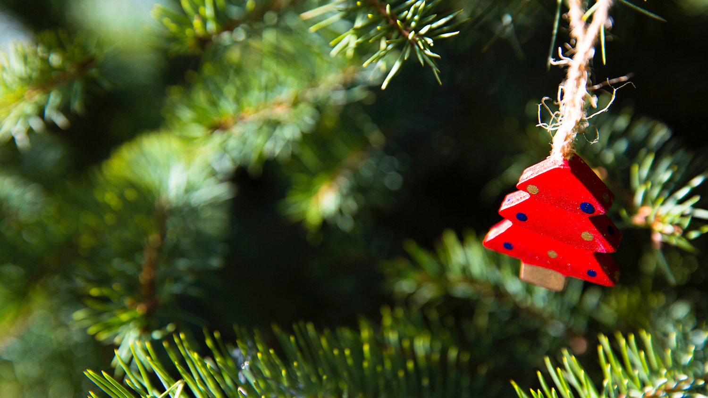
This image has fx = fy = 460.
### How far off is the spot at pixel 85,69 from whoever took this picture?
Depth: 20.8 centimeters.

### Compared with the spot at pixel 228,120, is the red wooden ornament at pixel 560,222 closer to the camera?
yes

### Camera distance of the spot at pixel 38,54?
Around 20.3 centimeters.

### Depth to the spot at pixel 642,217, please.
It's about 17.1 centimeters away.

